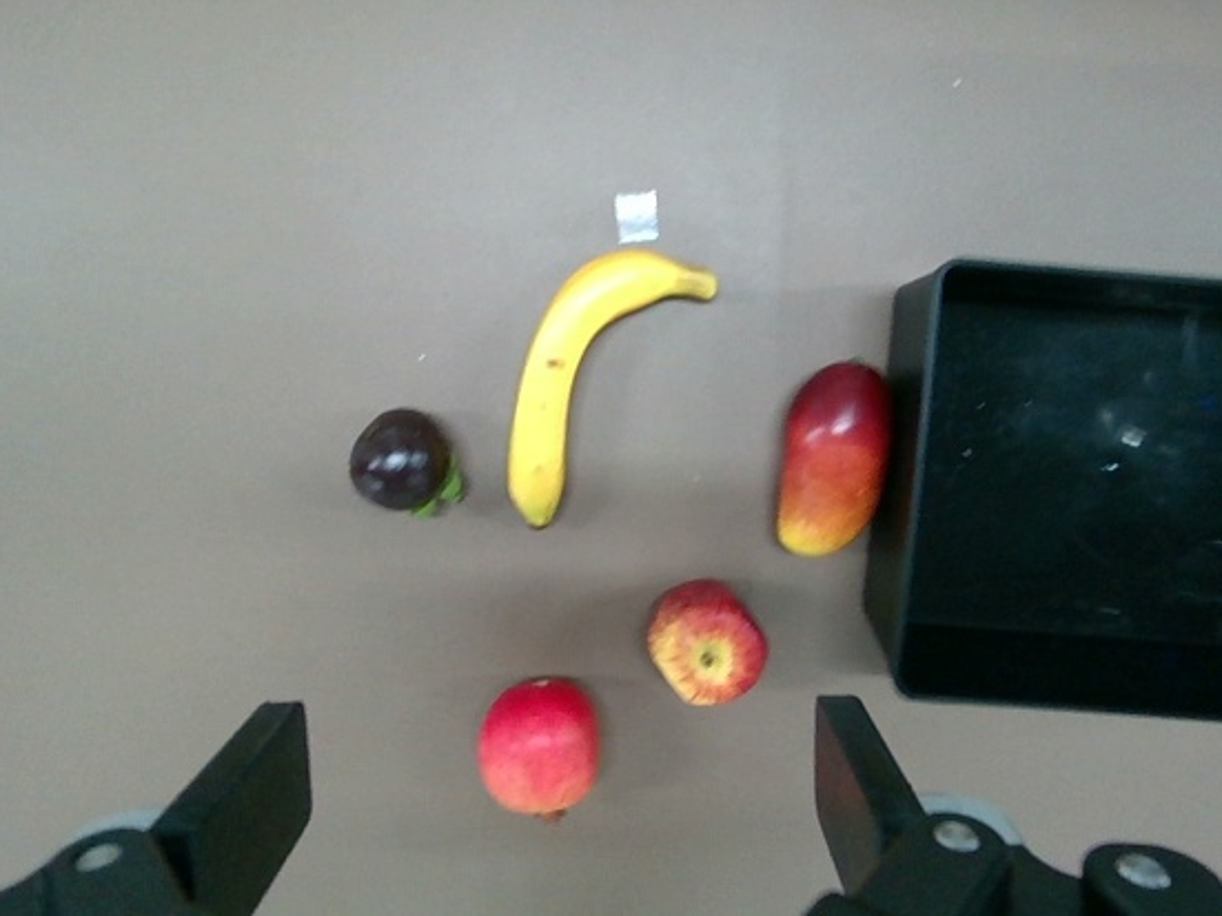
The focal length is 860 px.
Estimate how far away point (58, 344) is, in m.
0.55
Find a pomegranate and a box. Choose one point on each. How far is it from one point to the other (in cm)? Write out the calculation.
Pomegranate: pixel (537, 748), depth ≈ 50.6 cm
Box: pixel (1098, 526), depth ≈ 55.5 cm
Offset in the image plane ≈ 38.1 cm
Depth offset = 55.5 − 50.6 = 4.9 cm
Distance = √(offset in the image plane² + depth offset²) = √(38.1² + 4.9²) = 38.4 cm
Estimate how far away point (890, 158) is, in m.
0.53
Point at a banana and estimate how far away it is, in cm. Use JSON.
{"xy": [622, 282], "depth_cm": 50.8}
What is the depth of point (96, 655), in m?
0.57
